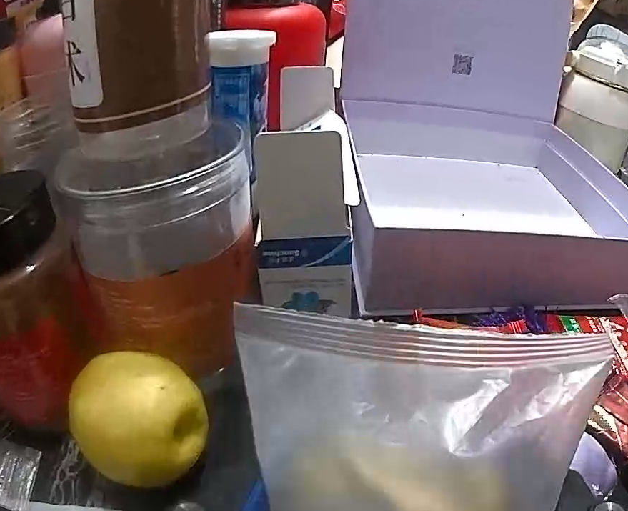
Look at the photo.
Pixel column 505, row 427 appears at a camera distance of 81 mm.
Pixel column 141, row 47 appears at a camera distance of 129 mm.
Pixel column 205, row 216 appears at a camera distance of 157 mm.
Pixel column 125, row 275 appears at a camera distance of 156 mm.
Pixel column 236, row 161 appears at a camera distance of 157 mm.
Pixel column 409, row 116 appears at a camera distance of 391 mm.
